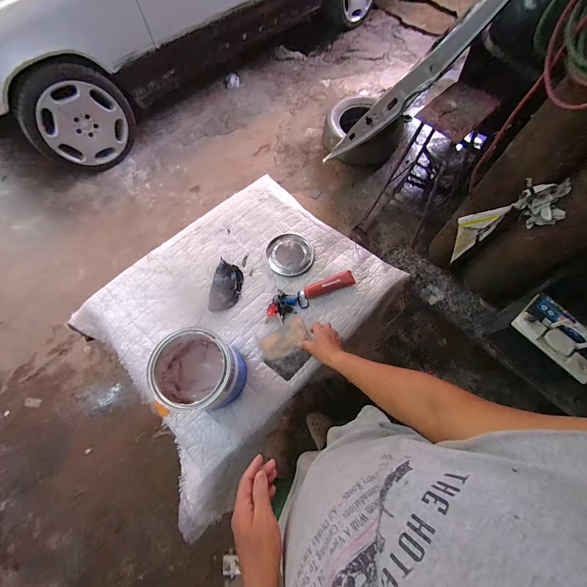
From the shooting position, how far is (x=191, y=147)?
2151 millimetres

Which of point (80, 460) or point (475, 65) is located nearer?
point (475, 65)

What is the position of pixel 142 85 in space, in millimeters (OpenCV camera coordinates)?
(-1099, -1512, 2023)

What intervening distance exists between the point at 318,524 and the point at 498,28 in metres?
1.783

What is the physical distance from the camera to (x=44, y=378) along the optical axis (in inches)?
58.12

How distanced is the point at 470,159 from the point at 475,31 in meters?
0.540

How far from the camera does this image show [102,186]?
1989 mm

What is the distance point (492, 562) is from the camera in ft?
0.609

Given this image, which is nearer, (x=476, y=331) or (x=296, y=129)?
(x=476, y=331)

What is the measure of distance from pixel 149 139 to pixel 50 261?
1.183 m

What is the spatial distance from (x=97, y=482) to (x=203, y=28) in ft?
9.650

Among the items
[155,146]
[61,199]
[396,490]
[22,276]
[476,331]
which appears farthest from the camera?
[155,146]

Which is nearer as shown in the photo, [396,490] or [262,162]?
[396,490]

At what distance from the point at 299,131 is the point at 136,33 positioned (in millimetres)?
1178

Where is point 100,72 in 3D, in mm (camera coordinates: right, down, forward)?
(-1202, -1380, 1737)

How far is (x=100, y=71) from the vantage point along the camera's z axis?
68.36 inches

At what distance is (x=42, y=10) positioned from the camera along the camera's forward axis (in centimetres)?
144.7

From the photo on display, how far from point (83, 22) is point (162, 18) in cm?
49.0

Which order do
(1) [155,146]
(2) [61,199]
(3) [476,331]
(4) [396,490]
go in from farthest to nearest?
(1) [155,146]
(2) [61,199]
(3) [476,331]
(4) [396,490]

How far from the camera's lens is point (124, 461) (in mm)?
1381

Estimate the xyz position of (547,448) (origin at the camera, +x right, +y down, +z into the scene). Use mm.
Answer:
(197, 120, 216)

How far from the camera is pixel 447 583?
7.49 inches

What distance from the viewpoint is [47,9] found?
4.794 ft
